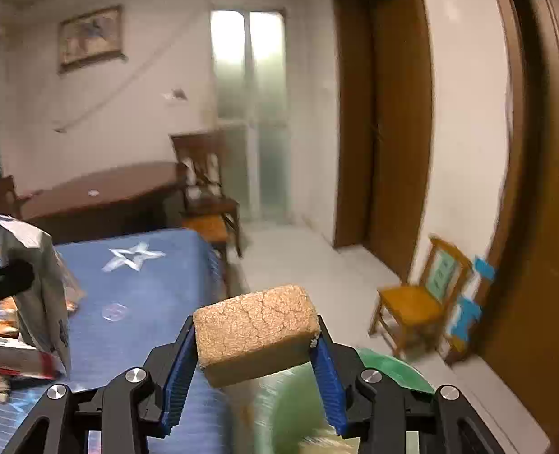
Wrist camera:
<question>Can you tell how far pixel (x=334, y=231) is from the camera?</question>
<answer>Pixel (x=334, y=231) sits about 227.5 centimeters away.</answer>
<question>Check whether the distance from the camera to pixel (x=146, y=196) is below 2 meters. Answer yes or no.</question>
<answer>yes</answer>
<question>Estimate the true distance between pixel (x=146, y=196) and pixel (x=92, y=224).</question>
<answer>Around 29.6 centimeters.</answer>
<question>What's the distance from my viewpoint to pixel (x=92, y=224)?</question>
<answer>Somewhere near 107.3 centimeters.</answer>
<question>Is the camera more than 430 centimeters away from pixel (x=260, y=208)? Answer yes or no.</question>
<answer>no</answer>
